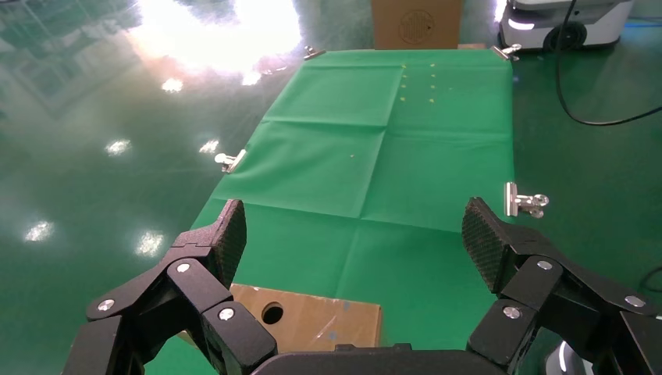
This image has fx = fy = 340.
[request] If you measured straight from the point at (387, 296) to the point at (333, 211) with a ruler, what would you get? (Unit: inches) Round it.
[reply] Somewhere around 8 inches.
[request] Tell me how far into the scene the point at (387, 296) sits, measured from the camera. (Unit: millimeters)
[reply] It's roughly 539 millimeters from the lens.
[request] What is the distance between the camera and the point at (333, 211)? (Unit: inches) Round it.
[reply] Its depth is about 26 inches.
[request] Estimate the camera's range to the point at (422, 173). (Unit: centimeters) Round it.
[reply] Estimated at 70 centimeters.
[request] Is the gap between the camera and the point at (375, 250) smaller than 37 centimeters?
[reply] No
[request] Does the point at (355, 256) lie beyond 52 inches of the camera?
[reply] No
